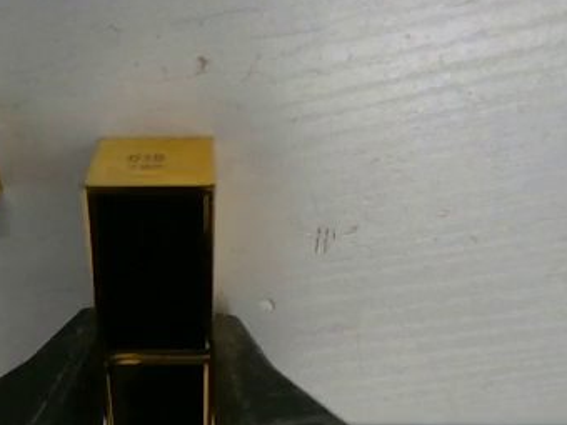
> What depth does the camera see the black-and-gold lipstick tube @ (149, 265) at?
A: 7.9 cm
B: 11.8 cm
B
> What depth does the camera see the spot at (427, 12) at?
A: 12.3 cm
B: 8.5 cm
A
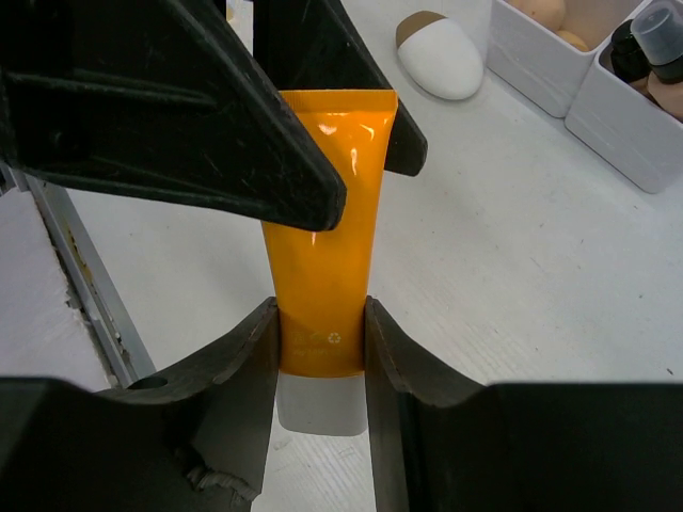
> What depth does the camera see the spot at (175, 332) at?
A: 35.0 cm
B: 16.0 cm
A
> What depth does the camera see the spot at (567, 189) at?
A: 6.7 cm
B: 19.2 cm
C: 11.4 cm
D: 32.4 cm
D
